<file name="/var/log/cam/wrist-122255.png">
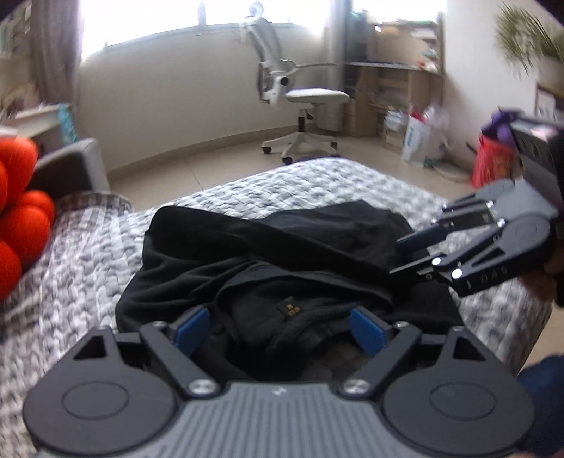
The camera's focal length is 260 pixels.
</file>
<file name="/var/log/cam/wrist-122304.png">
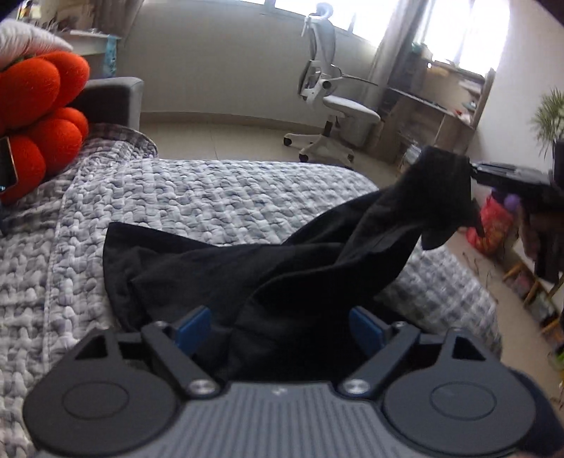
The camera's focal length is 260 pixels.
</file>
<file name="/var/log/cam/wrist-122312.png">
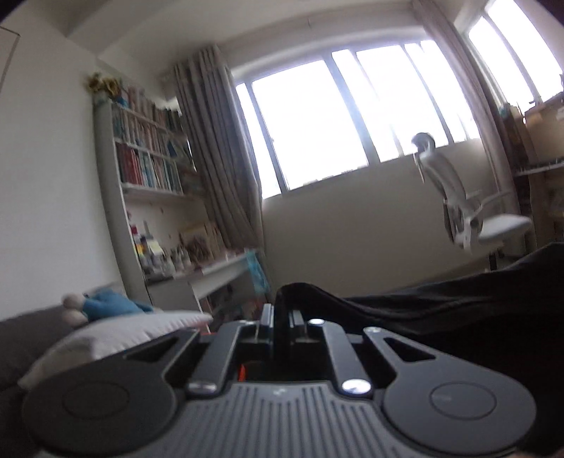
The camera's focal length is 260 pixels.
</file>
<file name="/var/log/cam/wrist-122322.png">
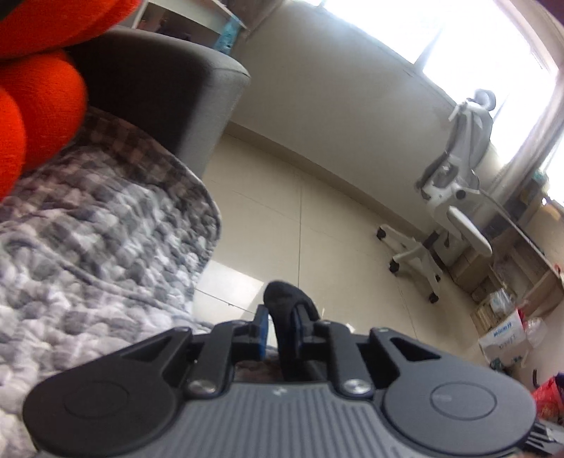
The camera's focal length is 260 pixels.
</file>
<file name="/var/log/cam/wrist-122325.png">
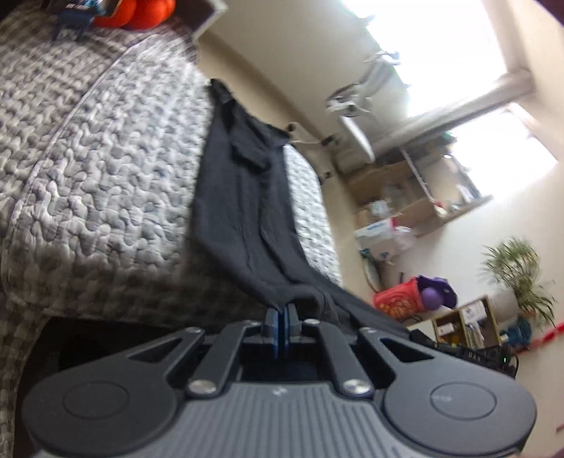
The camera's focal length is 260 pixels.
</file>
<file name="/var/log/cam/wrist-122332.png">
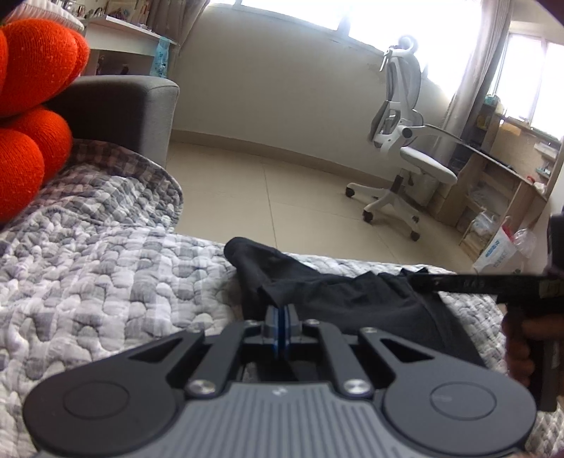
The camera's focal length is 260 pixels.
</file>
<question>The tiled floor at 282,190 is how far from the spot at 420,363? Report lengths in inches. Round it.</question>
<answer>Around 57 inches, point to point.</answer>
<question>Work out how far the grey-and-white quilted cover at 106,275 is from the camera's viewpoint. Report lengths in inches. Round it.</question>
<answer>Its depth is about 6 inches.</answer>
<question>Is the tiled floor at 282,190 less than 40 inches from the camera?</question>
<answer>no</answer>
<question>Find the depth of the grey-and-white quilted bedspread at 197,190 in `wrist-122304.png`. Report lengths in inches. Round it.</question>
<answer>Roughly 15 inches from the viewpoint.</answer>
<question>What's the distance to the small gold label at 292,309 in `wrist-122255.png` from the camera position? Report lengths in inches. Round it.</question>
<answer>It's roughly 7 inches from the lens.</answer>
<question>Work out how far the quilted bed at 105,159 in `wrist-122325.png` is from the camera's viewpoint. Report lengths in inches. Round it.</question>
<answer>Its depth is about 10 inches.</answer>
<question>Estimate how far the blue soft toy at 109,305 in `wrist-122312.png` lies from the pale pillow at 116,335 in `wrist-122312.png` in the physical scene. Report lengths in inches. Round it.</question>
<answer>They're about 6 inches apart.</answer>
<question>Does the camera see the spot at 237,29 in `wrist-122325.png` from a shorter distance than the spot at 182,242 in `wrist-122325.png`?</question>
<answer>no</answer>
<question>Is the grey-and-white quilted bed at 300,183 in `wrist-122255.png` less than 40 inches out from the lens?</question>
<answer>yes</answer>
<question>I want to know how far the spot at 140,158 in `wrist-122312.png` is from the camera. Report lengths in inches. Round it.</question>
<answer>It's 52 inches away.</answer>
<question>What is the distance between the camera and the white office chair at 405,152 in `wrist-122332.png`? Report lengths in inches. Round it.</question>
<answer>Looks like 47 inches.</answer>
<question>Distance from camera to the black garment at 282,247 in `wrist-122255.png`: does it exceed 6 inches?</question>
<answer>yes</answer>
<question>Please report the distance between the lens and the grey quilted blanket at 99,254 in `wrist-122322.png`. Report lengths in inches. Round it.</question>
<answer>It's 6 inches away.</answer>
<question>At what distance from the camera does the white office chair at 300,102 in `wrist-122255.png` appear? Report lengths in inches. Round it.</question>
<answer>About 55 inches from the camera.</answer>
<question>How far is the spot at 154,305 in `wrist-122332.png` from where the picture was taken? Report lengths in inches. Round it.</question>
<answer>About 6 inches.</answer>
